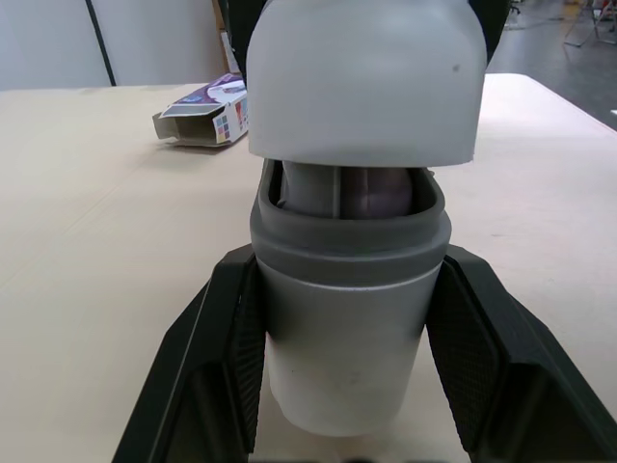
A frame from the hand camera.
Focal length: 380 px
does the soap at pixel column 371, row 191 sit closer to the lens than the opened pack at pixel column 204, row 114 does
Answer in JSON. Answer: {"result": true}
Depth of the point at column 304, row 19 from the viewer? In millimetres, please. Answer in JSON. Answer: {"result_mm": 61}
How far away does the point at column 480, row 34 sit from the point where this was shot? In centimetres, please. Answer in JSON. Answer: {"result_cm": 6.6}
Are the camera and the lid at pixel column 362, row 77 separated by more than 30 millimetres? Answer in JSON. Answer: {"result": true}
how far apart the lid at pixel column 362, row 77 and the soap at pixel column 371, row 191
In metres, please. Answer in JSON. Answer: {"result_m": 0.020}
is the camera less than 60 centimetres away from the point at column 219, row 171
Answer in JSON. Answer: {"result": true}
